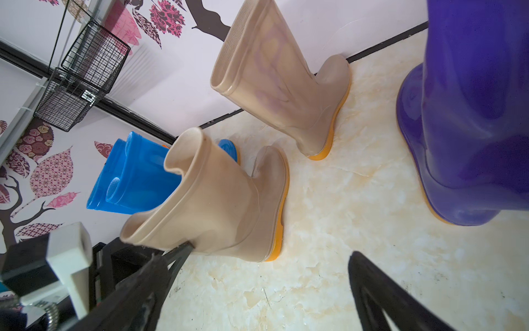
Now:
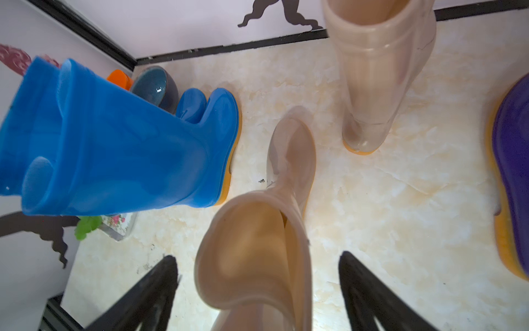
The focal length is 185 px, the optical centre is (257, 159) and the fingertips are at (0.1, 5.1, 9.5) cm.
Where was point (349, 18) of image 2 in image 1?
[217, 83]
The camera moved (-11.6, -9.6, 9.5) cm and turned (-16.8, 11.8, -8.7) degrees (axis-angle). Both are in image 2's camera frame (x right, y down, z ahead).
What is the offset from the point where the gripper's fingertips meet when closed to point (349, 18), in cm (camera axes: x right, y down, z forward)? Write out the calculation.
Match in image 1: (217, 83)
Lens distortion: small
Without the rotation = (217, 83) rotated by (16.8, -11.8, 8.7) degrees = (182, -11)
Shift in x = 182 − 349 = -167 px
Pixels from centre = 182 − 257 = -75 px
Depth = (focal length × move right − pixels from centre × move ahead) / shift = (185 × (-11.6) − (-75) × 9.5) / (-167) = (-2146 − (-712.5)) / (-167) = -1433.5 / (-167) = 8.6 cm
Right of the camera ≈ 4.3 cm
Down from the camera ≈ -6.1 cm
From the fingertips = (right, down, depth) − fingertips = (4.3, -6.1, 8.6) − (0.1, 5.1, 9.5) = (4.2, -11.2, -0.9) cm
Would closing now pinch that exact spot? no
